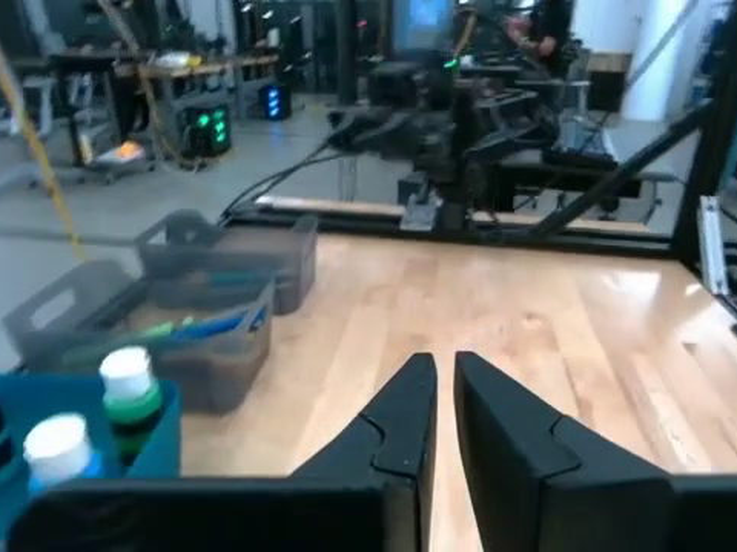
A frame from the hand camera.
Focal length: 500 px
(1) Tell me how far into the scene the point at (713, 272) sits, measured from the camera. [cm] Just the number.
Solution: 65.4
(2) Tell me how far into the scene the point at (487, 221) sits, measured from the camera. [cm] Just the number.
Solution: 83.5
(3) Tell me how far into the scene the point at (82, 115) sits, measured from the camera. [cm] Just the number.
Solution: 415.3
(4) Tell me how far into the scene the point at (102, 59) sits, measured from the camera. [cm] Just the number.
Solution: 390.8
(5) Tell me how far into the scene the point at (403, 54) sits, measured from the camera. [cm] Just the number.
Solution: 64.5
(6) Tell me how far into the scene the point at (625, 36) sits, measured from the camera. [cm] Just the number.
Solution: 452.0
